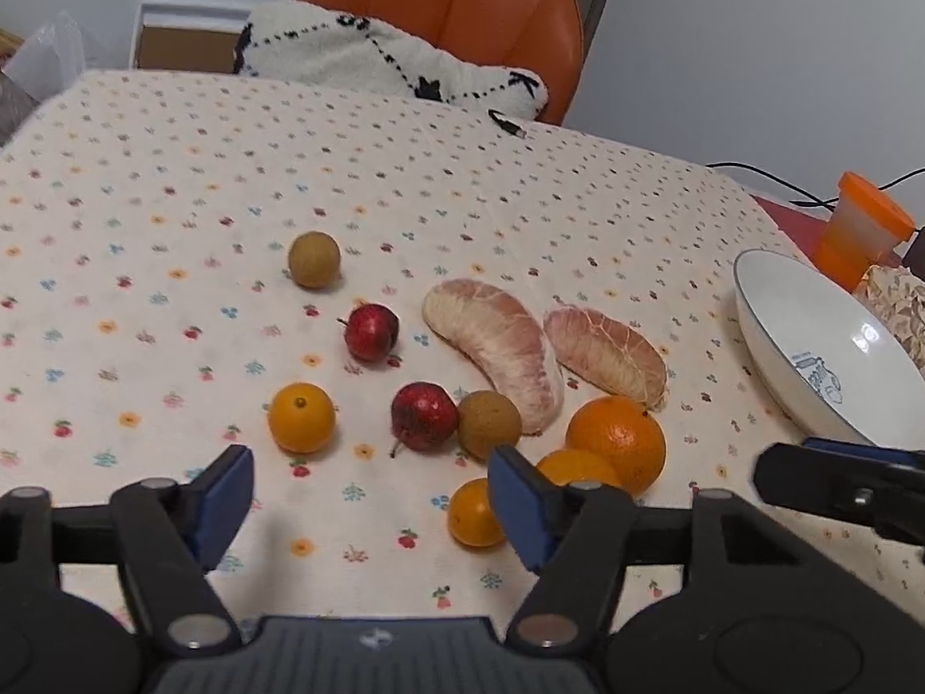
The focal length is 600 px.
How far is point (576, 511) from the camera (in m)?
0.102
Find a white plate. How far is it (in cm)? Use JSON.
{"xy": [829, 361], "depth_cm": 34.3}
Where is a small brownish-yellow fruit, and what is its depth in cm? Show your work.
Position in the image: (315, 253)
Endpoints: (310, 289), (317, 231)
Size in pixels = √((317 - 310)² + (289 - 231)²) = 58 px
Actual size ≈ 2.7 cm
Depth = focal length × actual size / size in pixels = 600 × 2.7 / 58 = 27.9 cm
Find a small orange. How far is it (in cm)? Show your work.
Position in the image: (302, 415)
Endpoints: (301, 382), (301, 454)
Size in pixels = 454 - 382 = 72 px
Actual size ≈ 2.5 cm
Depth = focal length × actual size / size in pixels = 600 × 2.5 / 72 = 20.8 cm
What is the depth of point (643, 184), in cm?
51.0
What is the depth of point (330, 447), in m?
0.216
